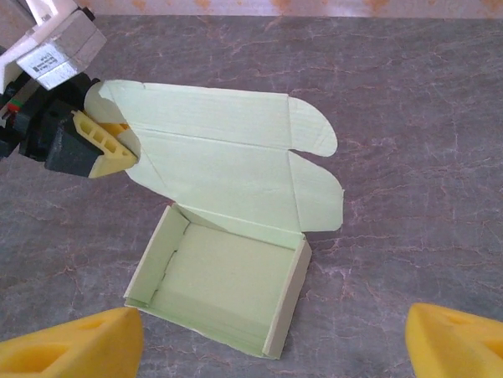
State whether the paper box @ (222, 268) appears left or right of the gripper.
left
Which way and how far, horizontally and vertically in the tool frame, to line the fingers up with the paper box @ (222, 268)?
0.051 m to the left, 0.142 m down
